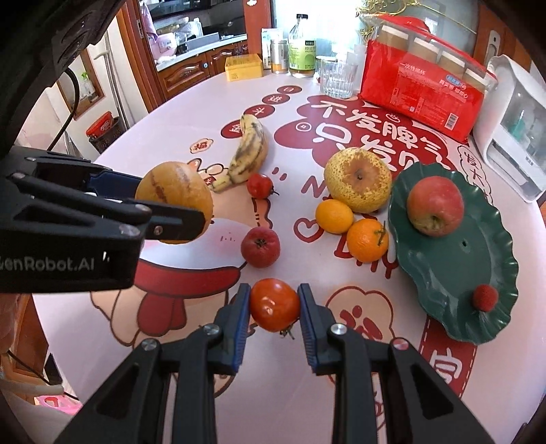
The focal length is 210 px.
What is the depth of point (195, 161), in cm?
26.9
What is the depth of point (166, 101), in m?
0.964
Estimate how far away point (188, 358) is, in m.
0.059
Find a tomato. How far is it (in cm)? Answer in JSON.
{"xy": [275, 305], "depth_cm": 9.7}
